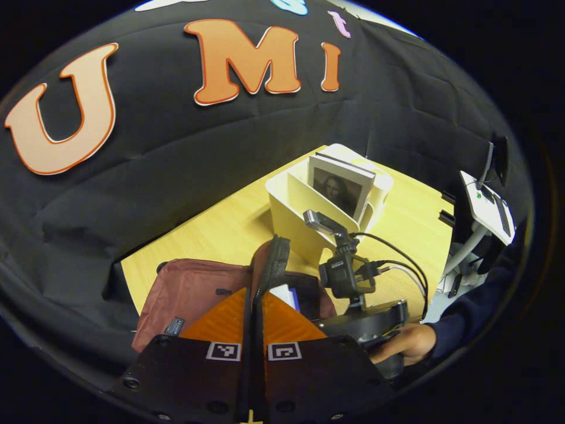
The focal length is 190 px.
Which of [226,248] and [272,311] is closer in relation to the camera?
[272,311]

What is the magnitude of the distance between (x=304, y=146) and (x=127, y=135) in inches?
26.84

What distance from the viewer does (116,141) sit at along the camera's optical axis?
24.6cm

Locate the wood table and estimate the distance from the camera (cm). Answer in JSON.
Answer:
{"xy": [225, 229], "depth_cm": 56.7}

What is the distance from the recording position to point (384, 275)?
434 mm

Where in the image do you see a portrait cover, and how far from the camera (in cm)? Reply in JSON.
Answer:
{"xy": [339, 188], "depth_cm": 43.0}

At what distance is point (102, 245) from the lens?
352mm

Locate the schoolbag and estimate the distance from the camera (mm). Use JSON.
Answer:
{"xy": [189, 288], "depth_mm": 316}

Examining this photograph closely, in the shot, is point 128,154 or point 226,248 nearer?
point 128,154

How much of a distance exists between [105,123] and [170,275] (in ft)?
1.29

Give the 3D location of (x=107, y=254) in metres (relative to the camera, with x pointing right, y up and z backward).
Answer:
(-0.536, -0.150, -0.382)

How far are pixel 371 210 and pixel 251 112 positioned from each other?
0.44 meters

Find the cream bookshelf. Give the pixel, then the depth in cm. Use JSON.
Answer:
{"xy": [295, 218], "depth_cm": 41.1}

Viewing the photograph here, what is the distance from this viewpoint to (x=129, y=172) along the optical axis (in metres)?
0.31

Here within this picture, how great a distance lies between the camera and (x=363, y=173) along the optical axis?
364 millimetres

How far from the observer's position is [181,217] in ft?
1.78

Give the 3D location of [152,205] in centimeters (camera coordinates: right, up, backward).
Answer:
(-35.3, 2.2, -42.5)

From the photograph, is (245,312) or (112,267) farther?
(112,267)

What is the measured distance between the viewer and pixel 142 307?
0.36m

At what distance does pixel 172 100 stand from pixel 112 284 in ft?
2.05

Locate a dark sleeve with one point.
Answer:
(478,300)

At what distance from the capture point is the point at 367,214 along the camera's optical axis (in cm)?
46.0
